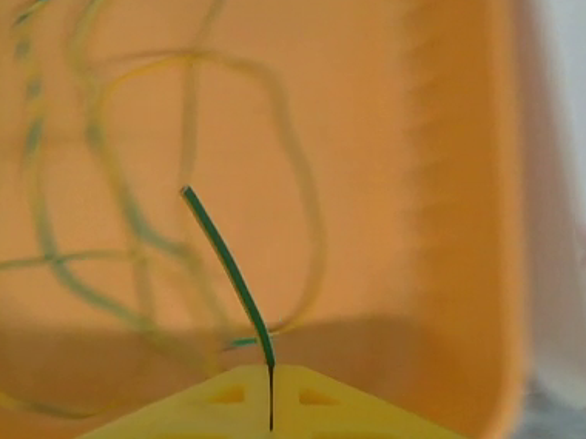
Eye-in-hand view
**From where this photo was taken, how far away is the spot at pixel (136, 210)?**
I'd say 11 inches.

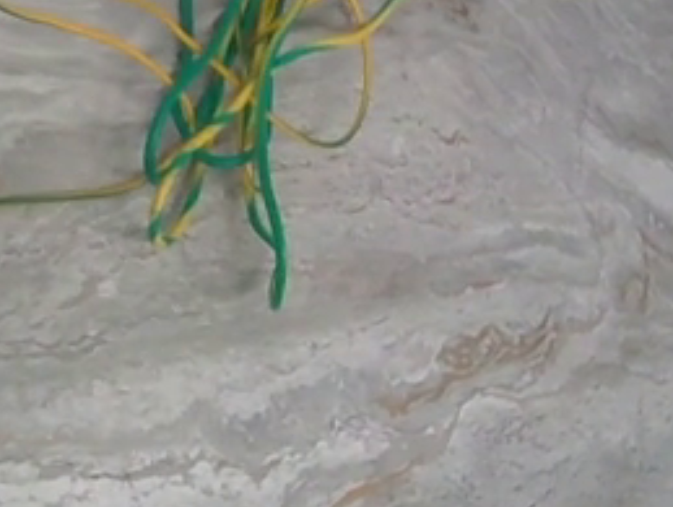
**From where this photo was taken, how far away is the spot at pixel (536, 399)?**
I'd say 13 inches.

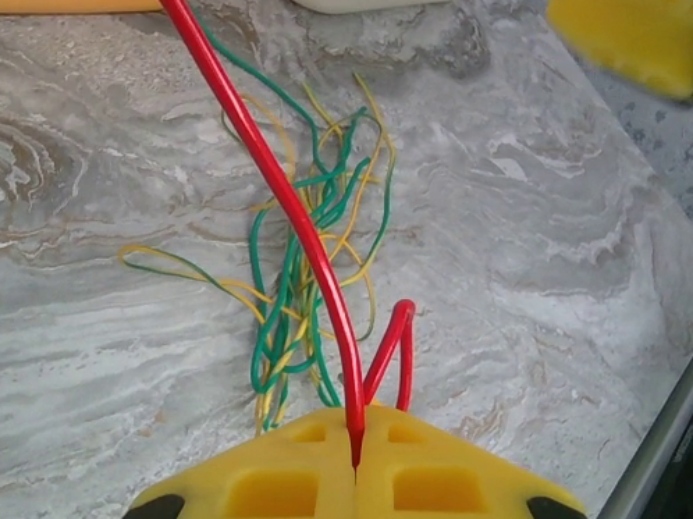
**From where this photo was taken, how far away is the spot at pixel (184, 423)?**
I'd say 9 inches.

